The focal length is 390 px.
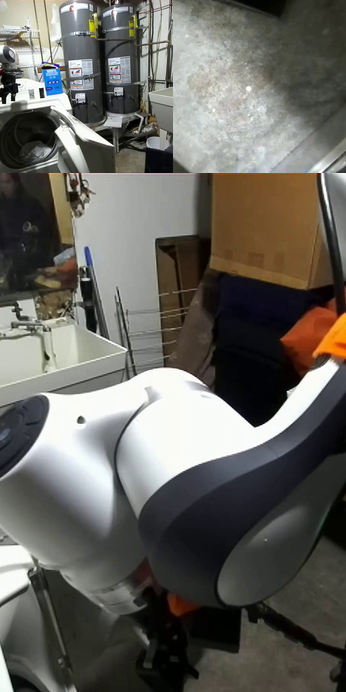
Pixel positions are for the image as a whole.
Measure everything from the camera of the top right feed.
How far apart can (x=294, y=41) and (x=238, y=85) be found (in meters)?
0.202

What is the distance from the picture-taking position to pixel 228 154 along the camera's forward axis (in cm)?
115.1

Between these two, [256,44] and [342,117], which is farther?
[256,44]

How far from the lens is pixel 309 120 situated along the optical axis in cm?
114.4

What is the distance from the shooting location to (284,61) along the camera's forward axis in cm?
115.4

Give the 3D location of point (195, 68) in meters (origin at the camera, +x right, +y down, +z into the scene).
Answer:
(-0.190, -0.056, 1.166)

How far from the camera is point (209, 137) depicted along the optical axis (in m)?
1.156

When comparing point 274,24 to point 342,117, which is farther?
point 274,24

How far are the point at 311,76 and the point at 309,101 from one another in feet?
0.226

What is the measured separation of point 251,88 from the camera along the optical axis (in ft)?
3.791

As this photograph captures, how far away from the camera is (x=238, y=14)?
3.824 ft

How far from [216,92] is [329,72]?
1.047ft

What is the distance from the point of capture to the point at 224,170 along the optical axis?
115.0 centimetres

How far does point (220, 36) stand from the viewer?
1166 millimetres

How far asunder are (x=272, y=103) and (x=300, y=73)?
114 mm

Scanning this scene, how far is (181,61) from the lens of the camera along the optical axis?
1.169 metres

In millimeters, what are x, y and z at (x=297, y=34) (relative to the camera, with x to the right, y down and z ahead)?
(102, -145, 1154)

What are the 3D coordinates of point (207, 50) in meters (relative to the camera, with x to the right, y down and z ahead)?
(-0.156, -0.109, 1.167)

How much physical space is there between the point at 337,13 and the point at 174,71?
0.488m

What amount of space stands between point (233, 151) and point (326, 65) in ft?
1.171
